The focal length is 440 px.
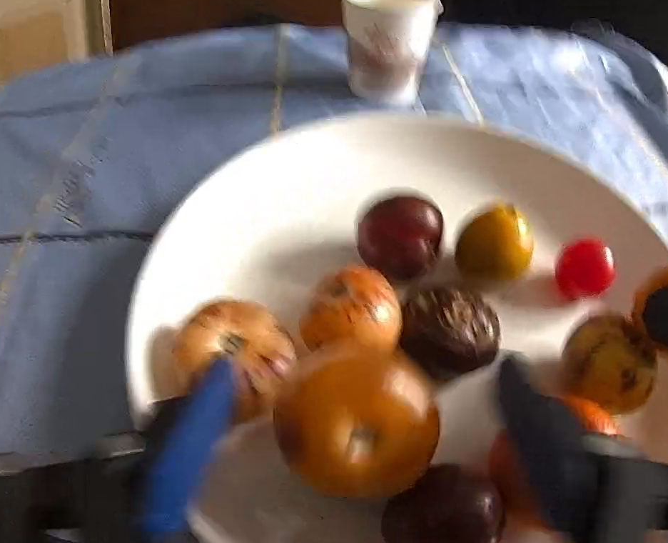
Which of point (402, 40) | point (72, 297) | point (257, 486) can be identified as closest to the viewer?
point (257, 486)

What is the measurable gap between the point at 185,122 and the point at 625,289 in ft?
1.01

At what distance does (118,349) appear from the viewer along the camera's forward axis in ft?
0.60

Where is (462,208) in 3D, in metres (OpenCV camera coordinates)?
(0.071, -0.034, 0.235)

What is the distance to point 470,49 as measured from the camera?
377mm

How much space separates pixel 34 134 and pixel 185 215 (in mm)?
234

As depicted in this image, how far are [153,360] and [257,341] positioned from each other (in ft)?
0.13

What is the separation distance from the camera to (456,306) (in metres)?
0.17

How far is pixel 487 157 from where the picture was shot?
239 mm

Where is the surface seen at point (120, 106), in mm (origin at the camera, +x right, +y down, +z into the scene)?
(-182, -135, 319)

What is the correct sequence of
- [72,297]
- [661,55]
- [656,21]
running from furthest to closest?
1. [661,55]
2. [656,21]
3. [72,297]

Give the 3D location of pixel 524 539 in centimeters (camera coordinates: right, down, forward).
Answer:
(6.5, 9.6, 12.4)

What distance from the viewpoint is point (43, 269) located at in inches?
8.25

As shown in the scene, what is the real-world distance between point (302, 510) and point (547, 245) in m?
0.18

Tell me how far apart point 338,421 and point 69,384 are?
138 mm

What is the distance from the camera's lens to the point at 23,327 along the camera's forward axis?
7.32 inches

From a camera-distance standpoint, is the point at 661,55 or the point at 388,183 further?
the point at 661,55

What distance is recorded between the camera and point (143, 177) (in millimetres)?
258

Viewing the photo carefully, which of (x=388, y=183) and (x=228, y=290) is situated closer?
(x=228, y=290)

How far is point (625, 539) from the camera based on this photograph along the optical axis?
4.6cm

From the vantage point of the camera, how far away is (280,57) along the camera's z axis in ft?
1.18

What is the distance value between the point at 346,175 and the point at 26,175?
0.786ft

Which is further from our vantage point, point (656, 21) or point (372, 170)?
point (656, 21)
